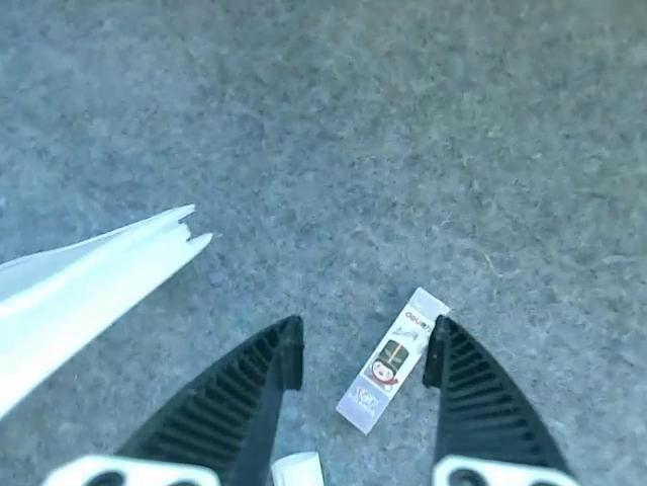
The range from the camera to the small printed tag located at <393, 373> is 189mm.
The distance from the camera to the spot at pixel <562, 380> comes out to 189mm.
Judging by eye, the spot at pixel <48, 100> is 261mm from the camera.
Of the two, the spot at pixel <500, 428> and the spot at pixel <89, 380>, the farther is the spot at pixel <89, 380>.
